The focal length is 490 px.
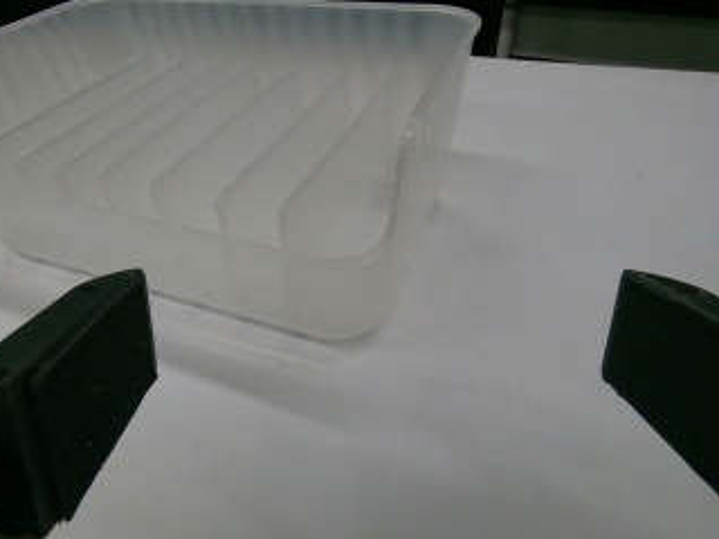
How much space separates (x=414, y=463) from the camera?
0.538 ft

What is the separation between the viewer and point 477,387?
0.18 m

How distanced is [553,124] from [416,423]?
0.808ft

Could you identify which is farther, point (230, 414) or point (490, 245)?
point (490, 245)

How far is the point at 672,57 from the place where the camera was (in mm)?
1477

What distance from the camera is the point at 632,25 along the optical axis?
1.47 m

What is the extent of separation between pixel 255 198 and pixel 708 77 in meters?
0.38

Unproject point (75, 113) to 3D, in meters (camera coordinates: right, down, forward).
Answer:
(-0.149, -0.082, 0.246)

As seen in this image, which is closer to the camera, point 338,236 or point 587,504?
point 587,504

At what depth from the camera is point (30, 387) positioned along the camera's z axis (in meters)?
0.06

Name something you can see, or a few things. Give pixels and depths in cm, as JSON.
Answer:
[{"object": "container", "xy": [196, 169], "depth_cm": 19.7}]

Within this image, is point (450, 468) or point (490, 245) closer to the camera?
point (450, 468)

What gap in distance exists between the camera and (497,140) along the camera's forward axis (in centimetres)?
32.2

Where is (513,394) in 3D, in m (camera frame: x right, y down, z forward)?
(0.056, 0.046, 0.183)

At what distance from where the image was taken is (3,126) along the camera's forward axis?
24.5cm

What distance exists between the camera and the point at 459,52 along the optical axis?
182 mm

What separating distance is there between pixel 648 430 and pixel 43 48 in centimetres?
33.9

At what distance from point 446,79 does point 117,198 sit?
0.444 ft
